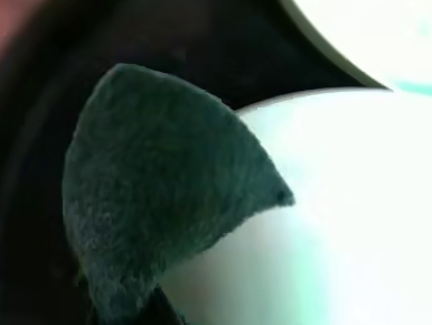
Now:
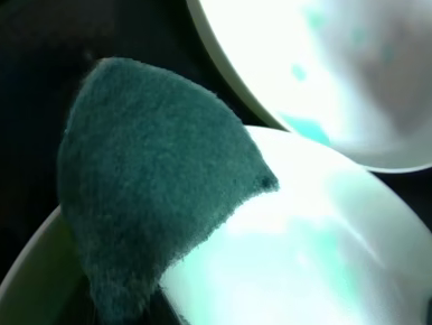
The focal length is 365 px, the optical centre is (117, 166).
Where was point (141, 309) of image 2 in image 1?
on the gripper
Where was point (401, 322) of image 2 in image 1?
out of view
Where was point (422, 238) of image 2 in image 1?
out of view
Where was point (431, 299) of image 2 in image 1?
out of view
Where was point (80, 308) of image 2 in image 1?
on the gripper
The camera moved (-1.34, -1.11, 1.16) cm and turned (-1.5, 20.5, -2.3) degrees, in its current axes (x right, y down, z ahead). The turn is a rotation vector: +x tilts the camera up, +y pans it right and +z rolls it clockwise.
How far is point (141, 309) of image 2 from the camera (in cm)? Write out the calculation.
In image 1: it moves with the camera, so can't triangulate
Depth by eye ≈ 7.6 cm
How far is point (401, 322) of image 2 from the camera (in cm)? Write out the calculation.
In image 1: out of view, so can't triangulate
Depth by eye ≈ 13.3 cm
